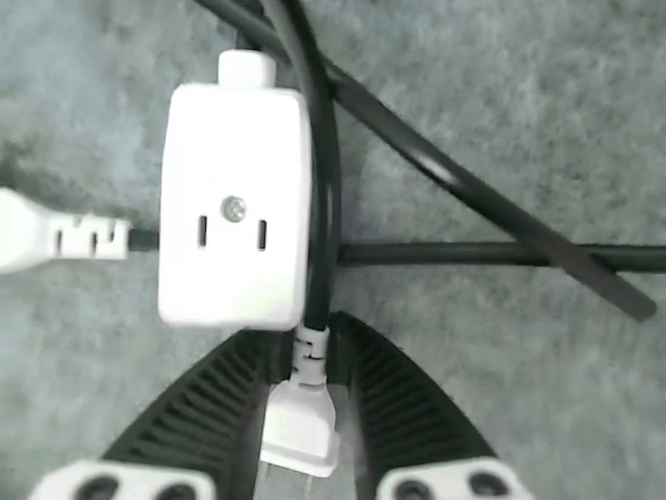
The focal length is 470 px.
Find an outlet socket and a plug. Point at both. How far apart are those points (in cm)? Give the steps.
Outlet socket: pixel (234, 203), depth ≈ 9.6 cm
Plug: pixel (300, 427), depth ≈ 12.1 cm
Offset across the image ≈ 5.6 cm
Depth offset = 12.1 - 9.6 = 2.5 cm
Total distance = sqrt(offset across the image^2 + depth offset^2) = sqrt(5.6^2 + 2.5^2) = 6.1 cm
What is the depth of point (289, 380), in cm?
12.0
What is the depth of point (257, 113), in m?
0.092
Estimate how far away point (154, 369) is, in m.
0.128
